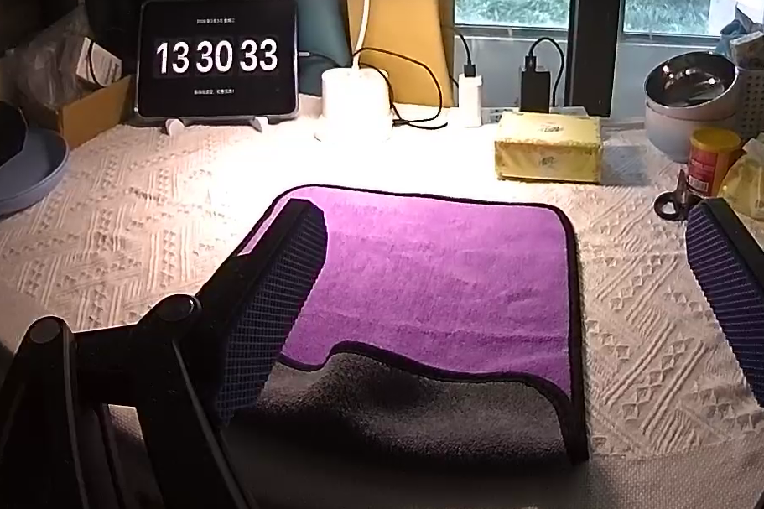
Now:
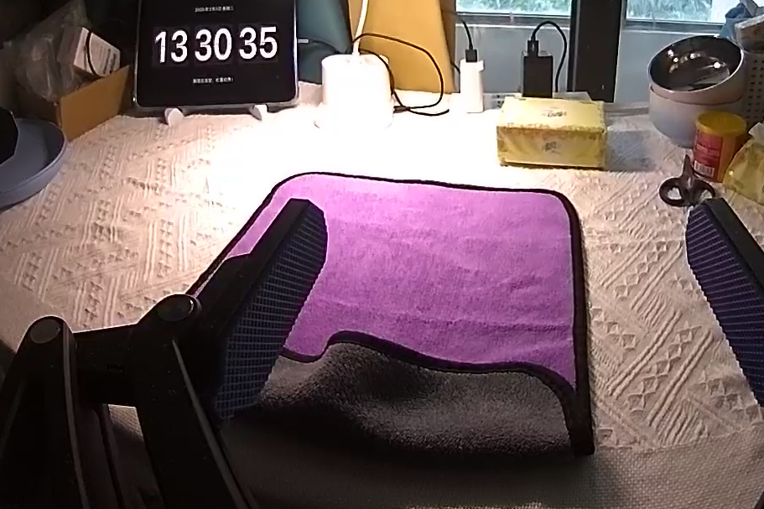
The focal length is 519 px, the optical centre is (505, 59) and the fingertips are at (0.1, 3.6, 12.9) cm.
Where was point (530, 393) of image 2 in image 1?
[527, 402]
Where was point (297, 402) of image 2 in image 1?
[300, 409]
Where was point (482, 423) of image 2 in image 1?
[480, 430]
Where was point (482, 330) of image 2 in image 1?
[480, 341]
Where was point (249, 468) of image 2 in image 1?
[250, 472]
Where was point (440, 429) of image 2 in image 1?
[440, 436]
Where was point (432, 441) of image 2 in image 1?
[431, 448]
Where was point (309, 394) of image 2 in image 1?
[312, 402]
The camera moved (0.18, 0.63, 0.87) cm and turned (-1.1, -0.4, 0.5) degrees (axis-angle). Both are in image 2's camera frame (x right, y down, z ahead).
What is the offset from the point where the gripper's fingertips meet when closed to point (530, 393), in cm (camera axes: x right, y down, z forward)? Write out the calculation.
Match in image 1: (527, 402)
Lens distortion: too large to triangulate
Depth ≈ 25.7 cm
Right of the camera ≈ 1.4 cm
Down from the camera ≈ 19.6 cm
From the fingertips = (right, down, depth) - fingertips = (1.4, 19.6, 25.7) - (0.1, 3.6, 12.9) = (1.3, 16.0, 12.8) cm
Would closing now pinch that exact spot? no
